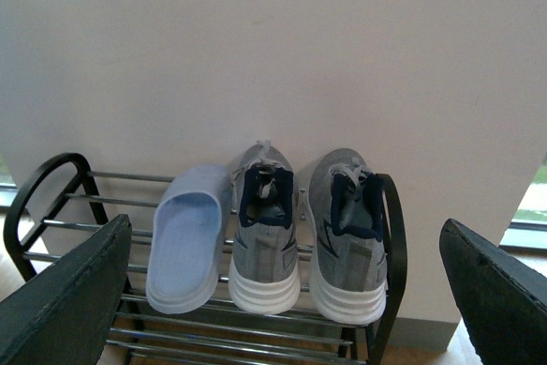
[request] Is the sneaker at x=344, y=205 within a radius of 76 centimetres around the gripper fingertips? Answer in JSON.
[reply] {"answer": true}
